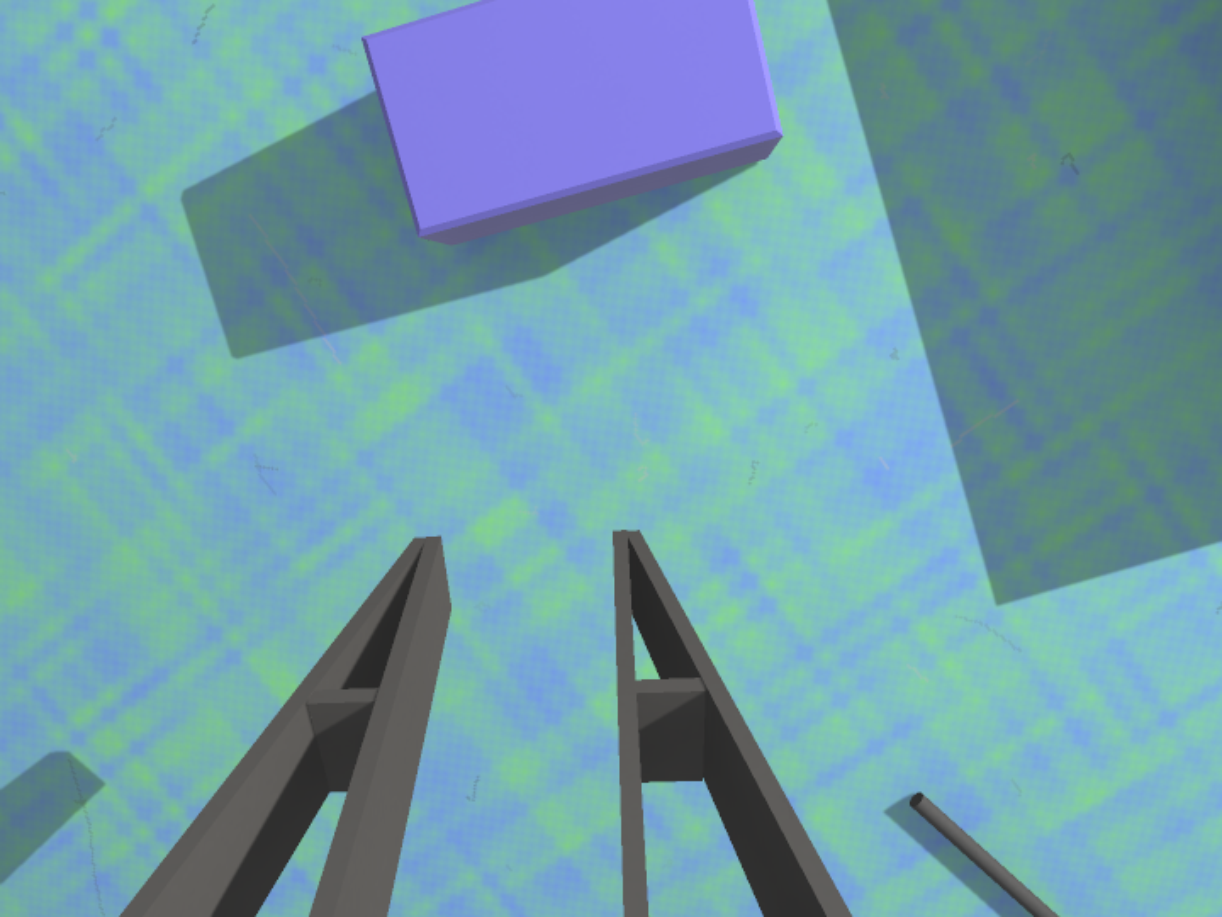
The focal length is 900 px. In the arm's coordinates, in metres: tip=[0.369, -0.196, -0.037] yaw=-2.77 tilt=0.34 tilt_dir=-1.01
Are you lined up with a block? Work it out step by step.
Block: pixel (567, 106)
Where the gripper would land: (580, 471)
Gap right in the picture ≈ 0.003 m
Gap up in the picture ≈ 0.059 m
Picture right, in the arm's axes = (cos(yaw), sin(yaw)) = (cos(-2.77), sin(-2.77)) = (-0.932, -0.363)
Picture up, in the arm's axes = (-sin(yaw), cos(yaw)) = (0.363, -0.932)
Move = gap right * picture right + gap up * picture up = 0.003 * (-0.932, -0.363) + 0.059 * (0.363, -0.932) = (0.019, -0.056) m
New position = tip + move = (0.369, -0.196) + (0.019, -0.056) = (0.388, -0.252) m
Length of the move = sqrt(0.019^2 + (-0.056)^2) = 0.059 m
Lined up (within 0.02 m)? 0.059 >= 0.02, so no
